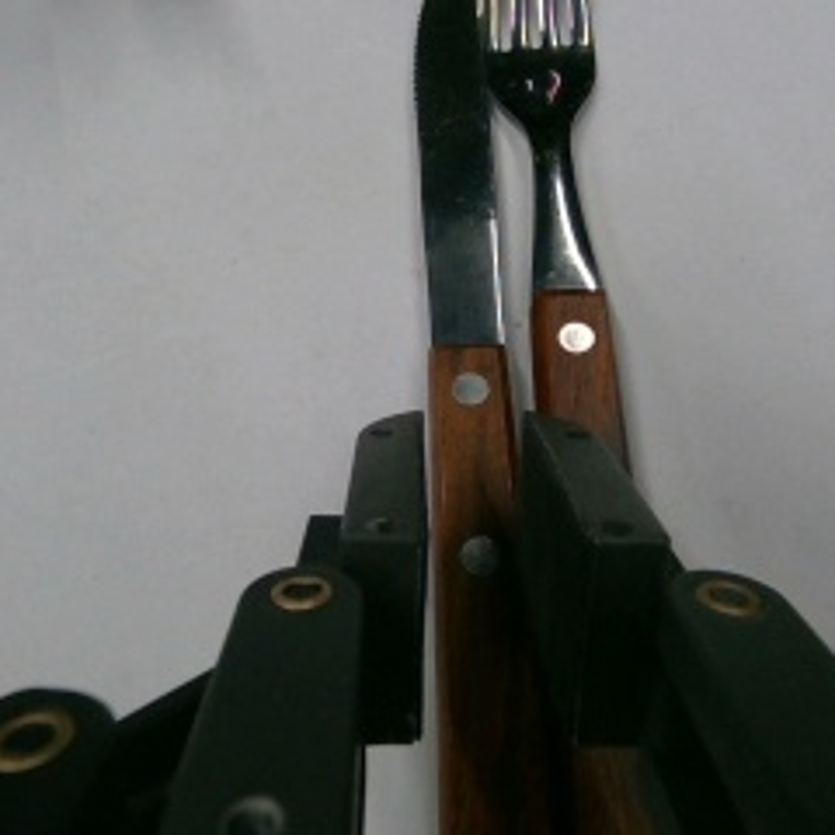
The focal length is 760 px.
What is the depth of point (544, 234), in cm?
13.9
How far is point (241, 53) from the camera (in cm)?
17.1
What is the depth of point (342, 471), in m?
0.129
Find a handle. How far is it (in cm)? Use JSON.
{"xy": [502, 777], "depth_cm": 8.3}
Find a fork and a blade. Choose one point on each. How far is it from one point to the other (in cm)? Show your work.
Fork: at (537, 81), depth ≈ 15.5 cm
Blade: at (460, 231), depth ≈ 14.1 cm
Gap across the image ≈ 3.8 cm
Depth gap = 15.5 − 14.1 = 1.4 cm
Total distance = √(gap across the image² + depth gap²) = √(3.8² + 1.4²) = 4.0 cm
